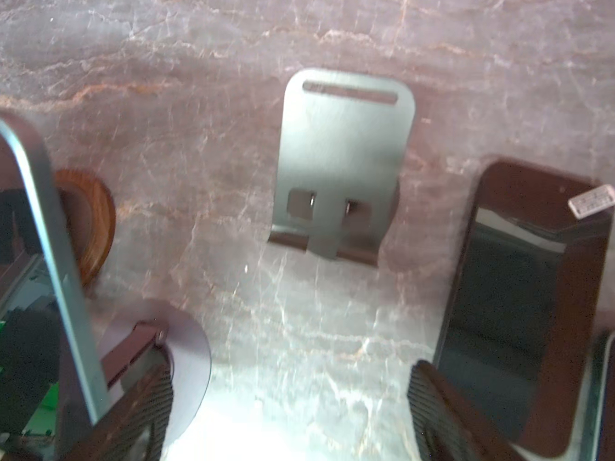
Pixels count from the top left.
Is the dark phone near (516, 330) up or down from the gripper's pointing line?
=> down
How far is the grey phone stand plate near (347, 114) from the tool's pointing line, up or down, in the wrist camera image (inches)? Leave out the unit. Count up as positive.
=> +2.3
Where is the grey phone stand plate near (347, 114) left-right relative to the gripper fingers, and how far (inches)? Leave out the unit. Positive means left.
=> -1.2
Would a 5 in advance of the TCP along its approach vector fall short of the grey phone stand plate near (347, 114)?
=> No
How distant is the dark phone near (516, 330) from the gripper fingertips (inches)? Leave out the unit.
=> 6.2
